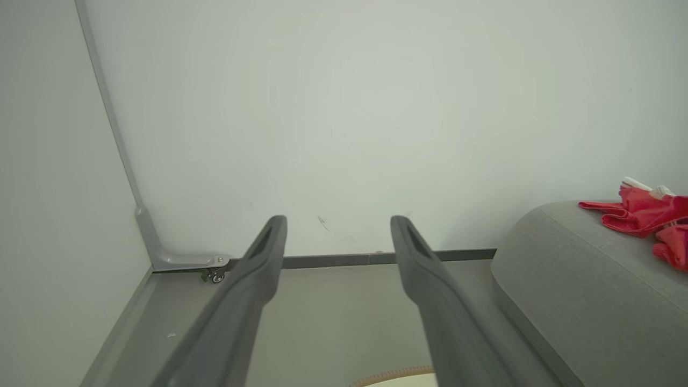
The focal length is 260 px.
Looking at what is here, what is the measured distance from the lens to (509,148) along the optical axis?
2.529 ft

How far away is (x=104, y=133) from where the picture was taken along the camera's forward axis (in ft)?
1.948

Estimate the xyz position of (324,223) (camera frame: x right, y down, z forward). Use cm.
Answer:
(-6.5, 5.2, 83.5)

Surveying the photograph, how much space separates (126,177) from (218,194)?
9.18 inches

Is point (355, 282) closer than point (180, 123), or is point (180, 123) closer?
point (180, 123)

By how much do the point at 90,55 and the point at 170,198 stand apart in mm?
377

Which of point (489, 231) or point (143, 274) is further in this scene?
point (489, 231)

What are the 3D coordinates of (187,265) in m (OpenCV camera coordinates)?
(-0.476, 0.177, 0.776)

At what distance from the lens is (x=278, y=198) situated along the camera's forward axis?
2.542ft

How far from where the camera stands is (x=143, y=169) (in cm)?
69.0

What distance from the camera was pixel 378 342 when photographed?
0.682 meters

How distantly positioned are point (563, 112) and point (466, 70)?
0.334m

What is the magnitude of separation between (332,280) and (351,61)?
64.1 cm

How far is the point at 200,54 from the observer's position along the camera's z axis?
23.15 inches

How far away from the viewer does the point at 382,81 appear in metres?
0.651

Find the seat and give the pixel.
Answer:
(570, 280)

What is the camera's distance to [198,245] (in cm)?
81.9
